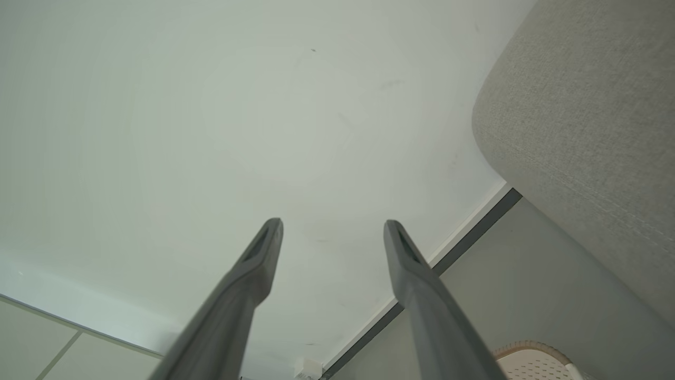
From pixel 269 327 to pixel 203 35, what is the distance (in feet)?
2.964

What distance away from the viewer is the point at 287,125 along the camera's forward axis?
570 mm

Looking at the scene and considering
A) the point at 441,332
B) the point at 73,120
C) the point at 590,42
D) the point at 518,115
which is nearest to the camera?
the point at 441,332

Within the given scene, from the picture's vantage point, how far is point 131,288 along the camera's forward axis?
880mm

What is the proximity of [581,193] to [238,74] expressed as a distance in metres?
0.574

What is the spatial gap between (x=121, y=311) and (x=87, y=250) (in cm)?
24.7

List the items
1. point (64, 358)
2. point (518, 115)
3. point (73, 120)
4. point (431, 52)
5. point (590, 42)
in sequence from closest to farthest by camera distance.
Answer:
1. point (590, 42)
2. point (518, 115)
3. point (431, 52)
4. point (73, 120)
5. point (64, 358)

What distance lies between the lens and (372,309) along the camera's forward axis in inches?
34.66

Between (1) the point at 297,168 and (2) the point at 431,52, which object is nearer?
(2) the point at 431,52

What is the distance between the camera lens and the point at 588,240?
228mm

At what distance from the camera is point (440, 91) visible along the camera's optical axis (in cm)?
52.0

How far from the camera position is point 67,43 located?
489mm

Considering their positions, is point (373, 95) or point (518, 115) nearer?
point (518, 115)

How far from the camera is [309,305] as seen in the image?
881 mm

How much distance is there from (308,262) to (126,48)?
65.1 cm

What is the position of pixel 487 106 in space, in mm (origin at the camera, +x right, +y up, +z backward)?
(213, 148, -358)

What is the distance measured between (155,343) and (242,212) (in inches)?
24.52

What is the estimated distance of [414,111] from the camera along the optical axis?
0.543 m

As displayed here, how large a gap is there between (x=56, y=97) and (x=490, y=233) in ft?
3.578

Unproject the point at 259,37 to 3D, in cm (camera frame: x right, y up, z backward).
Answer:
(-14.6, 33.0, -48.5)

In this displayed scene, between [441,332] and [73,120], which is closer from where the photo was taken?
[441,332]

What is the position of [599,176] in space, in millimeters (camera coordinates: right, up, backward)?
(205, 27, -191)

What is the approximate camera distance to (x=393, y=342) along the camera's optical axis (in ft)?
2.767
